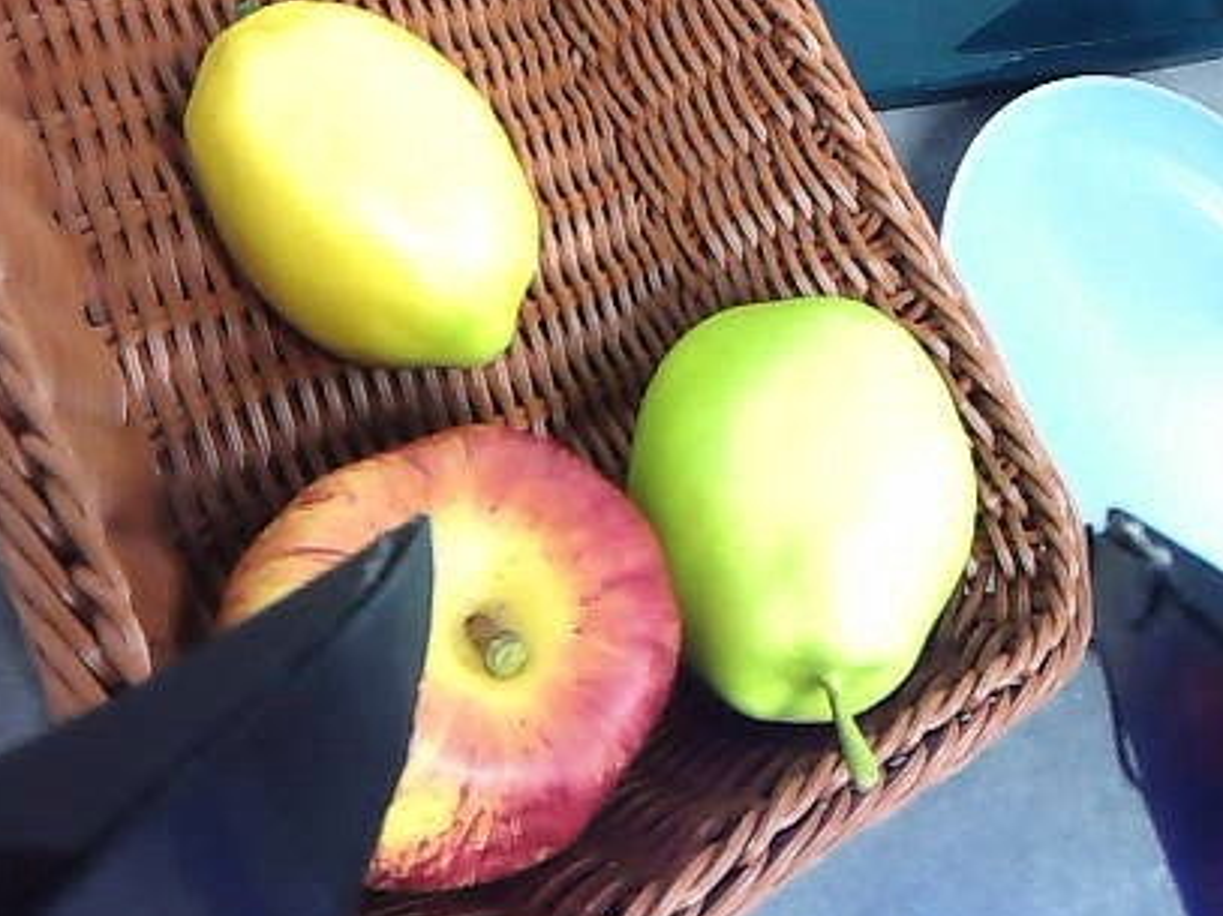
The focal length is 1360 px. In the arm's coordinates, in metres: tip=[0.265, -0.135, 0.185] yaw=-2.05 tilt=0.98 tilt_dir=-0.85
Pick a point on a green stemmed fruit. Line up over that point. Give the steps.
Green stemmed fruit: at (809, 494)
Where the gripper would land: (340, 858)
Error right in the image ≈ 0.058 m
Error up in the image ≈ 0.055 m
Image right, in the arm's axes = (cos(yaw), sin(yaw)) = (cos(-2.05), sin(-2.05)) = (-0.461, -0.887)
Image up, in the arm's axes = (-sin(yaw), cos(yaw)) = (0.887, -0.461)
Move = error right · image right + error up · image up = 0.058 · (-0.461, -0.887) + 0.055 · (0.887, -0.461) = (0.022, -0.077) m
Target = tip + move = (0.265, -0.135) + (0.022, -0.077) = (0.287, -0.212) m
Length of the move = √(0.022² + (-0.077)²) = 0.080 m
Lined up before moving (within 0.02 m)? 0.080 ≥ 0.02, so no
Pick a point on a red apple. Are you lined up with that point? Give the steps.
Red apple: at (491, 641)
Where the gripper would land: (340, 858)
Error right in the image ≈ 0.004 m
Error up in the image ≈ 0.023 m
Image right, in the arm's axes = (cos(yaw), sin(yaw)) = (cos(-2.05), sin(-2.05)) = (-0.461, -0.887)
Image up, in the arm's axes = (-sin(yaw), cos(yaw)) = (0.887, -0.461)
Move = error right · image right + error up · image up = 0.004 · (-0.461, -0.887) + 0.023 · (0.887, -0.461) = (0.019, -0.014) m
Target = tip + move = (0.265, -0.135) + (0.019, -0.014) = (0.284, -0.149) m
Length of the move = √(0.019² + (-0.014)²) = 0.024 m
Lined up (within 0.02 m)? 0.024 ≥ 0.02, so no
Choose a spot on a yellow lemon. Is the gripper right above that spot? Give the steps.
Yellow lemon: at (365, 178)
Where the gripper would land: (340, 858)
Error right in the image ≈ -0.026 m
Error up in the image ≈ 0.108 m
Image right, in the arm's axes = (cos(yaw), sin(yaw)) = (cos(-2.05), sin(-2.05)) = (-0.461, -0.887)
Image up, in the arm's axes = (-sin(yaw), cos(yaw)) = (0.887, -0.461)
Move = error right · image right + error up · image up = -0.026 · (-0.461, -0.887) + 0.108 · (0.887, -0.461) = (0.108, -0.027) m
Target = tip + move = (0.265, -0.135) + (0.108, -0.027) = (0.373, -0.162) m
Length of the move = √(0.108² + (-0.027)²) = 0.111 m
Lined up (within 0.02 m)? 0.111 ≥ 0.02, so no
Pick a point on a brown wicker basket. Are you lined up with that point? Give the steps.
Brown wicker basket: at (686, 106)
Where the gripper would land: (340, 858)
Error right in the image ≈ 0.050 m
Error up in the image ≈ 0.170 m
Image right, in the arm's axes = (cos(yaw), sin(yaw)) = (cos(-2.05), sin(-2.05)) = (-0.461, -0.887)
Image up, in the arm's axes = (-sin(yaw), cos(yaw)) = (0.887, -0.461)
Move = error right · image right + error up · image up = 0.050 · (-0.461, -0.887) + 0.170 · (0.887, -0.461) = (0.128, -0.123) m
Target = tip + move = (0.265, -0.135) + (0.128, -0.123) = (0.393, -0.258) m
Length of the move = √(0.128² + (-0.123)²) = 0.178 m
Lined up (within 0.02 m)? 0.178 ≥ 0.02, so no
